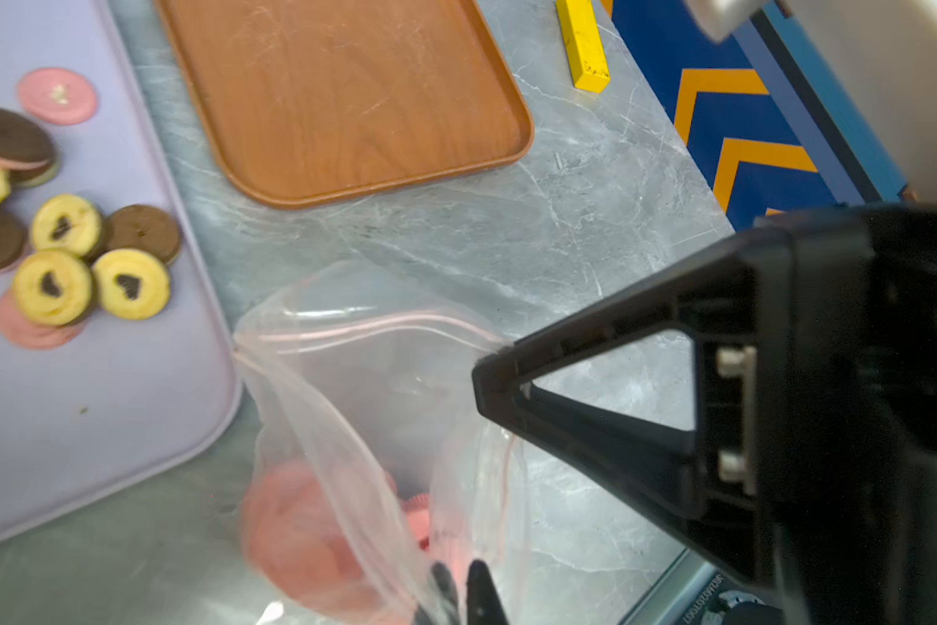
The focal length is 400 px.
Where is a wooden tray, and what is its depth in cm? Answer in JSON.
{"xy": [351, 99], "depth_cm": 27.0}
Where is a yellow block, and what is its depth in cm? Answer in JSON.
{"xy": [584, 71], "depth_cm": 34.8}
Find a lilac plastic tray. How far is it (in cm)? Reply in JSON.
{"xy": [26, 432], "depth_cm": 17.2}
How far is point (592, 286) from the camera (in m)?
0.307
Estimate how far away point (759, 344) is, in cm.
7.5
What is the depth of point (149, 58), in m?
0.232
